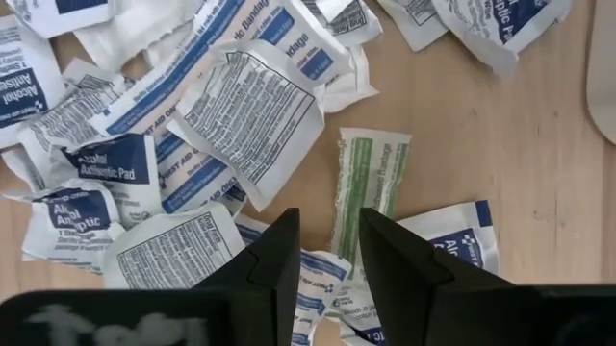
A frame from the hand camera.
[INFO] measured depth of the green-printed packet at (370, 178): 11.6cm
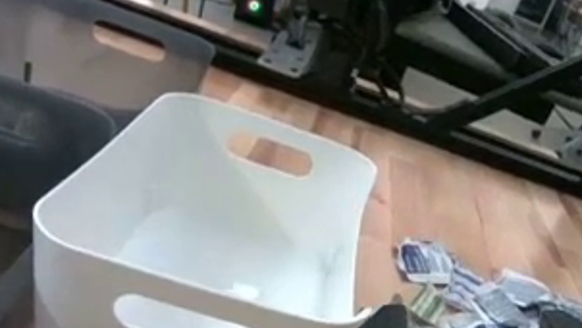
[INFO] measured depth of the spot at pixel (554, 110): 89.0cm
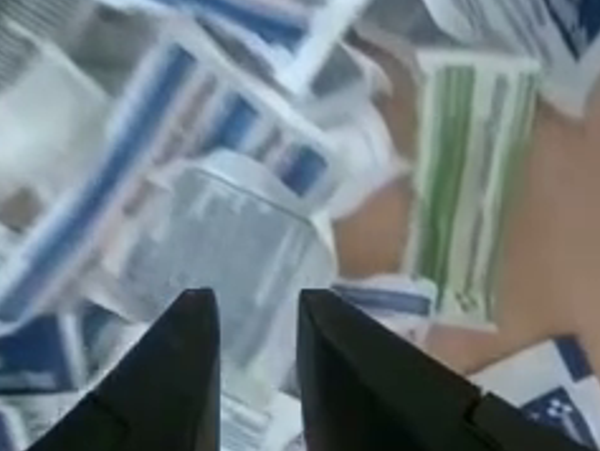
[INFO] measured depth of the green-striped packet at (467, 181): 18.3cm
